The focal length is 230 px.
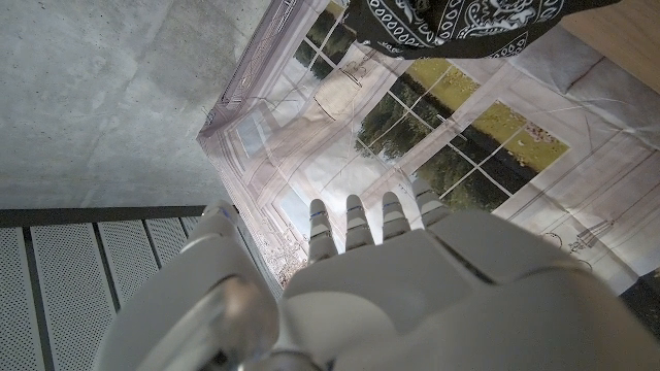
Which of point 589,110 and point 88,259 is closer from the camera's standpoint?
point 589,110

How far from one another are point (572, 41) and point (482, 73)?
0.476 feet

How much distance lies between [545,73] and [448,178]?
25.6 centimetres

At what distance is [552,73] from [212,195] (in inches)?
66.14

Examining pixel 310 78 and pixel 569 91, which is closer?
pixel 569 91

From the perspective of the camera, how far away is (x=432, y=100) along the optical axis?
1.730 feet

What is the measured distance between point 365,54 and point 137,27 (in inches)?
28.32

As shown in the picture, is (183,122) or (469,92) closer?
(469,92)

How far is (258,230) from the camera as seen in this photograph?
71.6cm

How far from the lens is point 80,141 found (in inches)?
34.00

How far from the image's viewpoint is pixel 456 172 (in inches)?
18.27

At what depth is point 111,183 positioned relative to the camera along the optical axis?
3.509 feet

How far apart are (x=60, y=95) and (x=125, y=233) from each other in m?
0.648

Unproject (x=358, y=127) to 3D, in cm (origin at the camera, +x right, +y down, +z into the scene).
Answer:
(8.6, -15.4, 59.5)

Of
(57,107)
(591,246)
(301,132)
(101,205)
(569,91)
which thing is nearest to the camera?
(591,246)

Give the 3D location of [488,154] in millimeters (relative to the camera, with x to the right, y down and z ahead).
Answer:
(324, -69, 456)

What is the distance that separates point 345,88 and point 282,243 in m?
0.444

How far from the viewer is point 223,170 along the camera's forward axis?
31.52 inches

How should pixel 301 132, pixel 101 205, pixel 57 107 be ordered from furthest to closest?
pixel 101 205, pixel 57 107, pixel 301 132

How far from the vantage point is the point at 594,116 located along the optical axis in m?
0.402

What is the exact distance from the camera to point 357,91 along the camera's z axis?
61.6cm

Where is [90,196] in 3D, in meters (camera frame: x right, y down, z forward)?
(-1.080, 0.020, 1.054)

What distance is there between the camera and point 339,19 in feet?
2.226
